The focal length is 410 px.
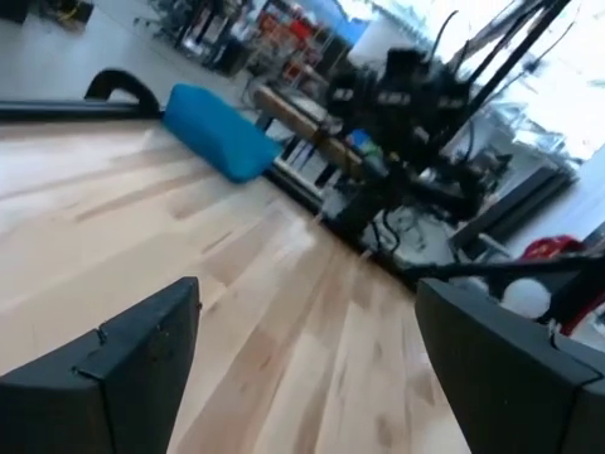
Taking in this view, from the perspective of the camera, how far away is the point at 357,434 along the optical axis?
340 millimetres

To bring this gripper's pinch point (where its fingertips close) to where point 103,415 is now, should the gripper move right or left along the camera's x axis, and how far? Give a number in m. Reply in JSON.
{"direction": "left", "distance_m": 0.029}

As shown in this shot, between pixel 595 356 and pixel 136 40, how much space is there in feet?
14.418

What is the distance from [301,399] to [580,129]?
4.056 m

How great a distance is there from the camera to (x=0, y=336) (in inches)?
8.53

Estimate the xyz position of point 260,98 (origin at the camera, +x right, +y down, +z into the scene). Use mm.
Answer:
(-161, -478, 1522)

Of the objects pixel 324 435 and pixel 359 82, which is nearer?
pixel 324 435

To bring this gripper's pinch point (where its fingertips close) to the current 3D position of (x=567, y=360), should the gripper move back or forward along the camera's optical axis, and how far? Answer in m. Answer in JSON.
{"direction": "back", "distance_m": 0.043}

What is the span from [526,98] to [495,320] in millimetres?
4236

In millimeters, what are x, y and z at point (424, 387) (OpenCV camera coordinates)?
(136, 182, 470)

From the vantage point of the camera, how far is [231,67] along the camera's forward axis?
4116mm

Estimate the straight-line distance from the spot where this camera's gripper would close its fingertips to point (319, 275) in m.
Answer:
0.429

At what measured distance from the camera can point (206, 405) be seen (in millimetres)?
269

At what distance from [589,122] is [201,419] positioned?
4.184 metres

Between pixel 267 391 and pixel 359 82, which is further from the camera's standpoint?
pixel 359 82

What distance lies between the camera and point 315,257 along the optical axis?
1.886 feet

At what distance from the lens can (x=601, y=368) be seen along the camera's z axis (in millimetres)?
65

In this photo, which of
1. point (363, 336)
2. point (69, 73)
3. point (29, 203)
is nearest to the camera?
point (29, 203)

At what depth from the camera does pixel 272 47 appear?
12.971 ft

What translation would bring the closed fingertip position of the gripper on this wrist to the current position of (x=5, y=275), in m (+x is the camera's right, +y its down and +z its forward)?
(-0.193, 0.011, 0.137)

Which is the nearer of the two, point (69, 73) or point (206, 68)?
point (69, 73)

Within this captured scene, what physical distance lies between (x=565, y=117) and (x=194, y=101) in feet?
12.677

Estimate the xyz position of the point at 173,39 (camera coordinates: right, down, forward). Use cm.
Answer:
(-135.9, -196.4, 417.9)

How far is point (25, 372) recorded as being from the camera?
0.056 metres

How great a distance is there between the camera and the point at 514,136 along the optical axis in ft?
12.053

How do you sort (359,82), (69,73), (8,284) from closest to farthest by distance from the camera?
(8,284), (359,82), (69,73)

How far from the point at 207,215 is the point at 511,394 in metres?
0.433
